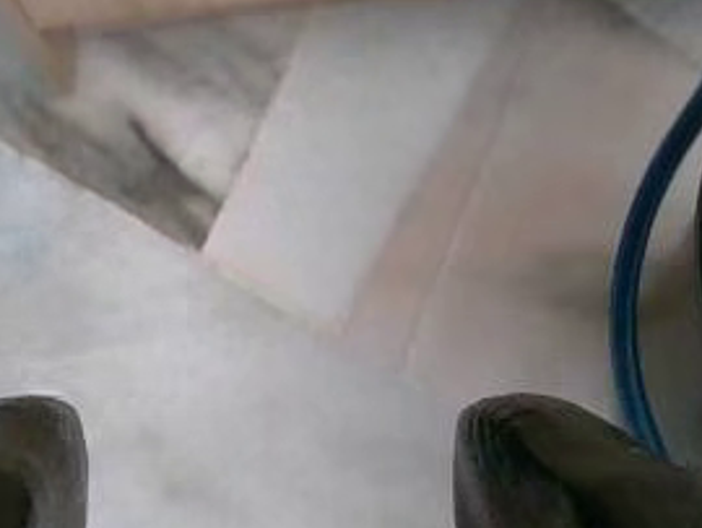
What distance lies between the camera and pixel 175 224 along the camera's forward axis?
707 mm

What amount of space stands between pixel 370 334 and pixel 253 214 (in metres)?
0.111

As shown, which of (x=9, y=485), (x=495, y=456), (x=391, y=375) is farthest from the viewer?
(x=391, y=375)

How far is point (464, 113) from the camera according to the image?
0.723 m

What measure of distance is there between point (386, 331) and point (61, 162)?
0.251m

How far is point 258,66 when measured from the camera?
737mm

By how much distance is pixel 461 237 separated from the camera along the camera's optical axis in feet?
2.292

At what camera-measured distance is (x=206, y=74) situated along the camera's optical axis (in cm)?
73.7

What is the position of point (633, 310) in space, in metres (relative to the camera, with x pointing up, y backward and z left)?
(-0.020, -0.460, -0.115)

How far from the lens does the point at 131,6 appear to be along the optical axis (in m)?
0.653

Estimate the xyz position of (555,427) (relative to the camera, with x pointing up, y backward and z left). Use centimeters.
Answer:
(-1.3, -8.8, -1.6)

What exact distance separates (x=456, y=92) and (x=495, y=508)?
25.63 inches

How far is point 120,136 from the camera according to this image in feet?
2.383

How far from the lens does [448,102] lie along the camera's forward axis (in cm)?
72.5

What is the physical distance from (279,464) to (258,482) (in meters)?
0.017

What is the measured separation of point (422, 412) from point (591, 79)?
243mm

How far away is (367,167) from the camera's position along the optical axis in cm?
71.4

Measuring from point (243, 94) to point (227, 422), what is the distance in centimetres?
22.4

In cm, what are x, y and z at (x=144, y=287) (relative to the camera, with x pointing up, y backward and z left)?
(-1.6, -69.5, 13.7)

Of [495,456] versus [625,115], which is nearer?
[495,456]

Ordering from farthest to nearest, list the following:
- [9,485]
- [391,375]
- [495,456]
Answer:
[391,375] > [495,456] > [9,485]

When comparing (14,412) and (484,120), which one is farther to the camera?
(484,120)

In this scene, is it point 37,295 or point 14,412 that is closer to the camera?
point 14,412
